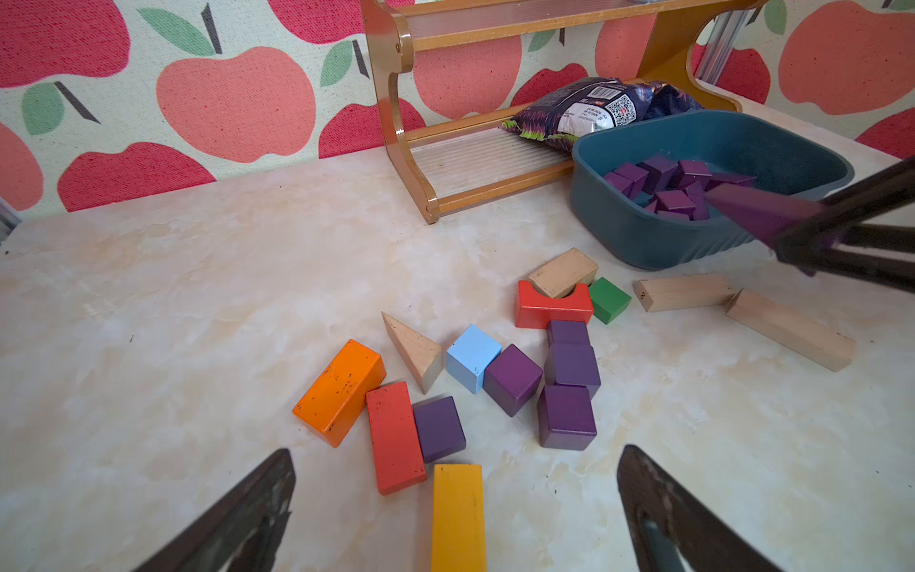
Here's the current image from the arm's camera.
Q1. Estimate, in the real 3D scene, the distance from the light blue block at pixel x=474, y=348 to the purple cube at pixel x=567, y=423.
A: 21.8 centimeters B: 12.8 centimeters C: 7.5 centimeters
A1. C

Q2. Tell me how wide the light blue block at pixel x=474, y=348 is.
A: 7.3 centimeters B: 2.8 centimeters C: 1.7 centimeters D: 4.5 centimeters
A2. B

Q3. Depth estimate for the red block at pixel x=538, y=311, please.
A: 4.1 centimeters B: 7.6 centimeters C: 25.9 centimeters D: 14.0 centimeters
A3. C

